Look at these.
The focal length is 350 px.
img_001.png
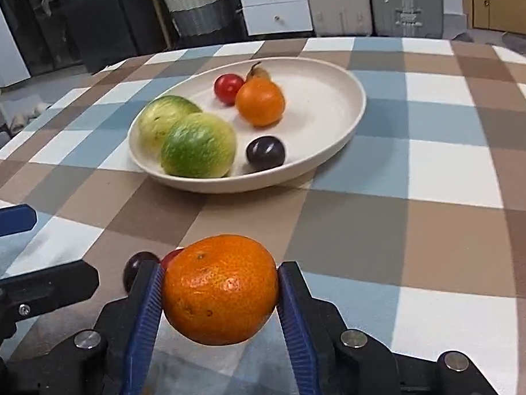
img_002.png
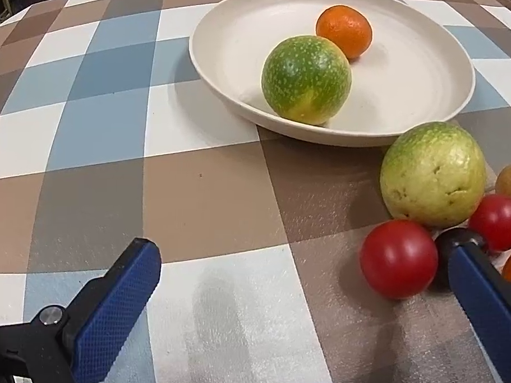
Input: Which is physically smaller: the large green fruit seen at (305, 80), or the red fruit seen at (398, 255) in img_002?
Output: The red fruit.
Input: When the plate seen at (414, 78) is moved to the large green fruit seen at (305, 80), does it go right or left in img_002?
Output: Left.
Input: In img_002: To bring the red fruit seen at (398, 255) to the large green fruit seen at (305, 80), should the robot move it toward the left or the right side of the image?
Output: Left.
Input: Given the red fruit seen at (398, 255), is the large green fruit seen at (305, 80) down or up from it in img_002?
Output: Up.
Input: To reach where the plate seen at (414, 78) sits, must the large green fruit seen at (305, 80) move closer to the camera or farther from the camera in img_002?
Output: Farther.
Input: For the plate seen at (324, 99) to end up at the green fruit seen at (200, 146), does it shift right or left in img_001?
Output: Left.
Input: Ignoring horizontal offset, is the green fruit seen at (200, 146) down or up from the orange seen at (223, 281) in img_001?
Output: Up.
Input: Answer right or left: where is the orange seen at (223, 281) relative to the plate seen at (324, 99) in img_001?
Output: Left.
